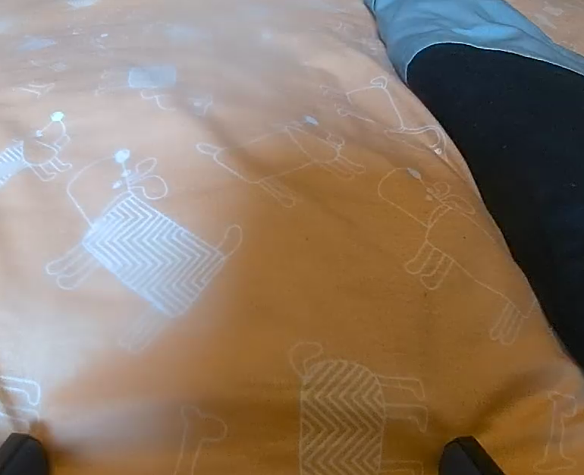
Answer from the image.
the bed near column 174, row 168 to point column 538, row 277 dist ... 116 millimetres
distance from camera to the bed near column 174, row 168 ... 142 millimetres
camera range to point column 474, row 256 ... 130 millimetres
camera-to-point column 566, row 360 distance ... 111 millimetres
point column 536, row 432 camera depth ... 98 millimetres
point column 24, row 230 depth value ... 120 millimetres
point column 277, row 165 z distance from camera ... 144 millimetres
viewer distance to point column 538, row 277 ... 127 millimetres
